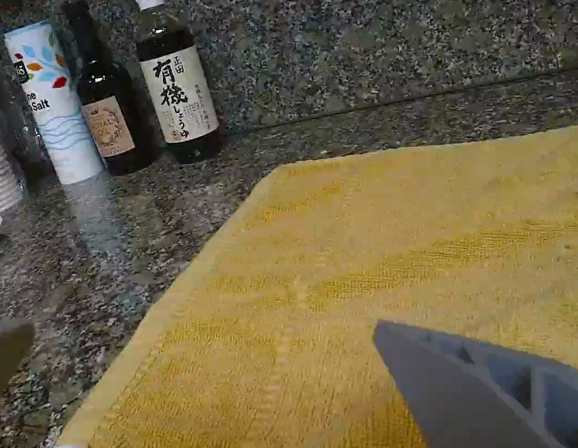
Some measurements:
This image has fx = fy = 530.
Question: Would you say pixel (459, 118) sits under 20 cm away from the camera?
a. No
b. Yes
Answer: a

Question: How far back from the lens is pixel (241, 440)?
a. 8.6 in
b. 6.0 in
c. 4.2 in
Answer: a

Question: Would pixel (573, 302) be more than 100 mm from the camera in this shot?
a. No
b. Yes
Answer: b

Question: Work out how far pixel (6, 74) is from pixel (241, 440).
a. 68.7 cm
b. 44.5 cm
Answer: a

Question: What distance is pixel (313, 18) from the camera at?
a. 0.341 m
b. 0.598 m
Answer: b

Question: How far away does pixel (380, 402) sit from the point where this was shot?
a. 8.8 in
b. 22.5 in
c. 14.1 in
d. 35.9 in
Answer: a

